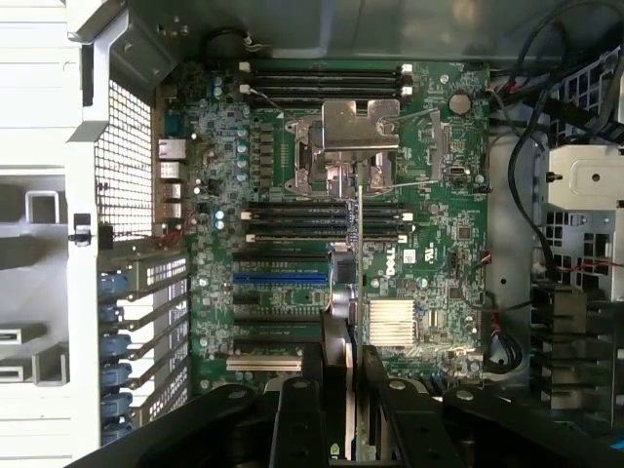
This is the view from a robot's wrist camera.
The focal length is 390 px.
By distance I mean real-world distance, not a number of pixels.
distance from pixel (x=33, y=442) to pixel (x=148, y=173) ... 31 cm.
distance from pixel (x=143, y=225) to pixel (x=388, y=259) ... 22 cm.
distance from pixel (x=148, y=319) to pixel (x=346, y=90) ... 26 cm.
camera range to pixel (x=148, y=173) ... 32 cm.
